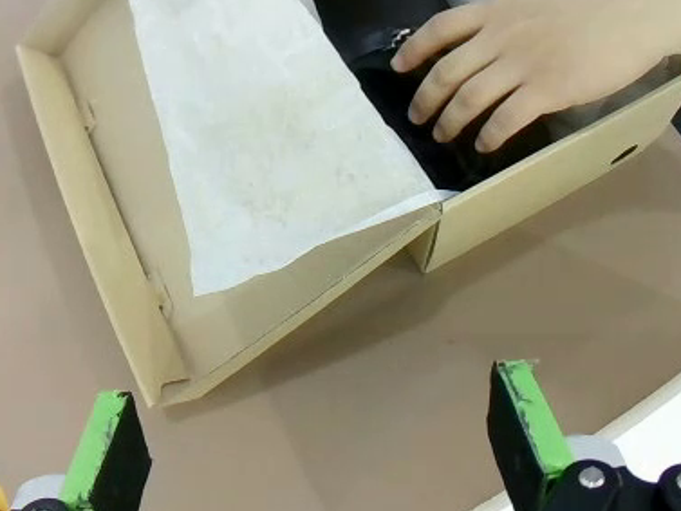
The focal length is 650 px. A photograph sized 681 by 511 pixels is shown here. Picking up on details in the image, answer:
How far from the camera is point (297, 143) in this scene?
15.04 inches

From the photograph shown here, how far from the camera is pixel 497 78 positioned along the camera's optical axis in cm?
35.3

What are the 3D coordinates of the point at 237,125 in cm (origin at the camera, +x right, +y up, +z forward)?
(-6.4, 8.1, 39.8)

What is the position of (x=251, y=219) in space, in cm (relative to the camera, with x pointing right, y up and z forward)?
(-5.0, 2.0, 36.9)

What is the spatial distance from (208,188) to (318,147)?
2.80 inches

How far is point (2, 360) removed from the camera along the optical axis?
44.8 centimetres

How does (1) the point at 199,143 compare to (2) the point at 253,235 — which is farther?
(1) the point at 199,143

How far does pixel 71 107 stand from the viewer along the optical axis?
0.502 meters

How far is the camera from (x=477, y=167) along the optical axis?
426 millimetres

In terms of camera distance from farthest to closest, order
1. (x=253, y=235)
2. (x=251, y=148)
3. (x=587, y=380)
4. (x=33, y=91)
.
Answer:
(x=33, y=91), (x=587, y=380), (x=251, y=148), (x=253, y=235)

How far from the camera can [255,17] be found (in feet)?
1.326

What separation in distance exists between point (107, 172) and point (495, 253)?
1.001 ft

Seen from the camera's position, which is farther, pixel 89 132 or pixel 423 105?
pixel 89 132

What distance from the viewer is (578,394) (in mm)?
425

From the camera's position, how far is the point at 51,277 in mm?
468

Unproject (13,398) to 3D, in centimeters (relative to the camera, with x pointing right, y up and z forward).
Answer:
(-24.3, -11.0, 43.8)

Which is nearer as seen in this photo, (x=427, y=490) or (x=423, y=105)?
(x=423, y=105)

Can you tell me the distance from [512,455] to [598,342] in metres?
0.347

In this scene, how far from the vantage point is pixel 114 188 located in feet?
1.598

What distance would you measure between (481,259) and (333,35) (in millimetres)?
189

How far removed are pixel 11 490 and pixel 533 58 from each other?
45.6 centimetres

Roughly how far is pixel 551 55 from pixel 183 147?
9.11 inches

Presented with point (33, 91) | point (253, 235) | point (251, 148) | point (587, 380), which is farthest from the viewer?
point (33, 91)
